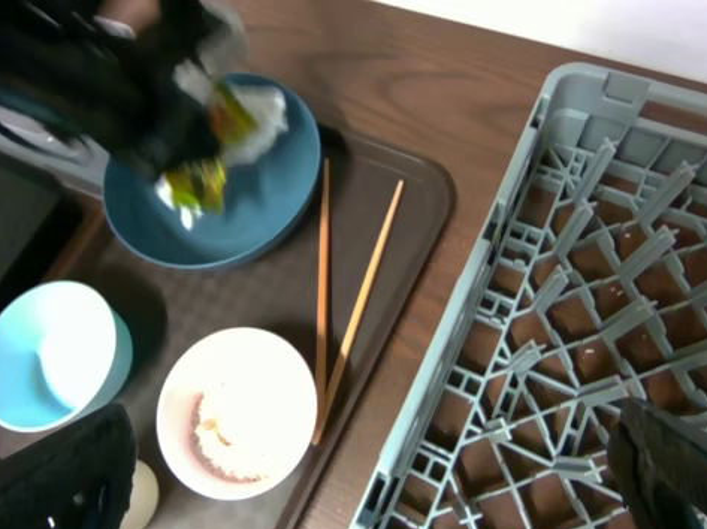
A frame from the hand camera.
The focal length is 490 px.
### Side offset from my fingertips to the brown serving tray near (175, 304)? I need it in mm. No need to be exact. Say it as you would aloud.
Left: one hundred seventy-three millimetres

